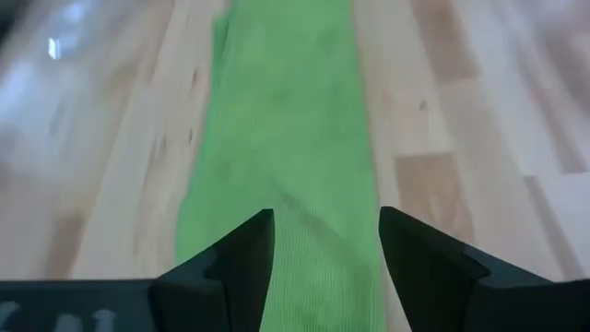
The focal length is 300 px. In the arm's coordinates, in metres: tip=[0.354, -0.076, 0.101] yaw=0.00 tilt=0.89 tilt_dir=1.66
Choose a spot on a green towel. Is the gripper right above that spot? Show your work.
Green towel: pixel (286, 161)
Where the gripper would land: (330, 279)
Offset right in the picture ≈ -0.032 m
Offset up in the picture ≈ 0.095 m
Picture right, in the arm's axes = (cos(yaw), sin(yaw)) = (cos(0.00), sin(0.00)) = (1.000, 0.000)
Picture up, in the arm's axes = (-sin(yaw), cos(yaw)) = (0.000, 1.000)
Move = offset right · picture right + offset up · picture up = -0.032 · (1.000, 0.000) + 0.095 · (0.000, 1.000) = (-0.032, 0.095) m
Target = tip + move = (0.354, -0.076) + (-0.032, 0.095) = (0.322, 0.019) m
Length of the move = √((-0.032)² + 0.095²) = 0.100 m
Lined up (within 0.02 m)? 0.100 ≥ 0.02, so no
